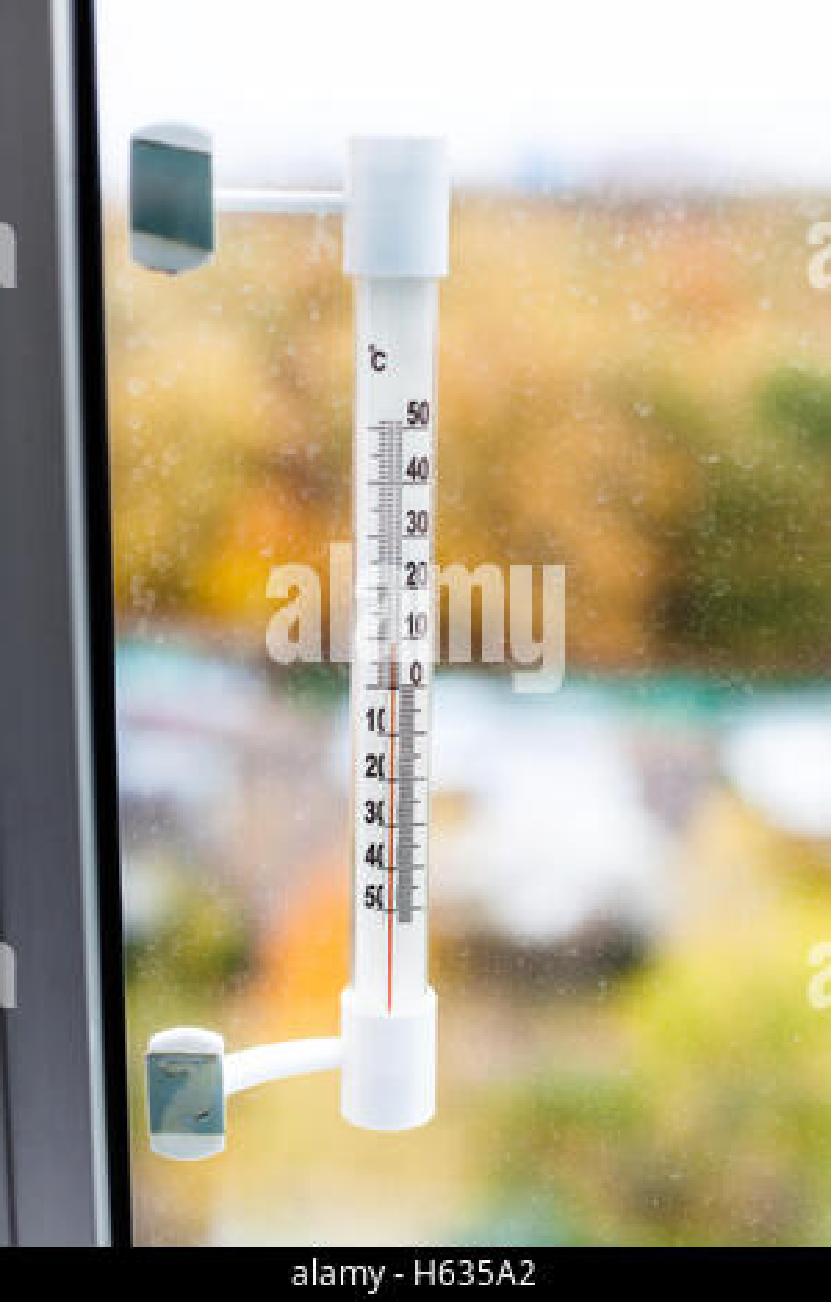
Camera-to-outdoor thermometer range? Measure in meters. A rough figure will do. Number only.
0.42

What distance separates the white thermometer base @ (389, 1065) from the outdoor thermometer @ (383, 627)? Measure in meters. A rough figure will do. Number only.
0.09

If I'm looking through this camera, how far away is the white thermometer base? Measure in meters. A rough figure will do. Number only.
0.43

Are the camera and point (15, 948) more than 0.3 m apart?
yes

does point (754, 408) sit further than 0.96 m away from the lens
no

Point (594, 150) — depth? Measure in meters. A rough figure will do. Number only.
0.43

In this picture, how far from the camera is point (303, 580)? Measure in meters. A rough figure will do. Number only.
0.45

